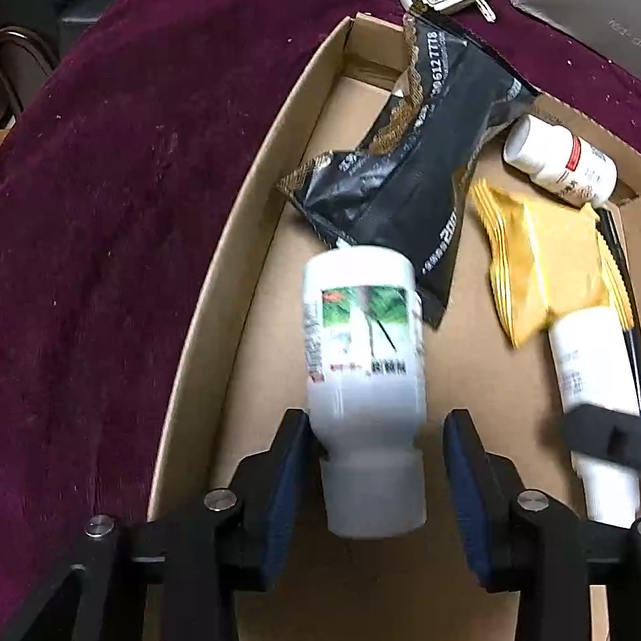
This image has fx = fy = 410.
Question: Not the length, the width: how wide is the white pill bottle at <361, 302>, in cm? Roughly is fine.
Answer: 3 cm, roughly.

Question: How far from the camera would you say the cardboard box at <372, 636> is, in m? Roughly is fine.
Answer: Estimated at 0.11 m.

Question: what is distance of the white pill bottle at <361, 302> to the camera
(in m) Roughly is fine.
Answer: Looks like 0.11 m.

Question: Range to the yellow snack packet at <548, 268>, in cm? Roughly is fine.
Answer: That's 15 cm.

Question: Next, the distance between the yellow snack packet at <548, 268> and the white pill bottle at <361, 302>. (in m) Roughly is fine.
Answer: Looks like 0.08 m.

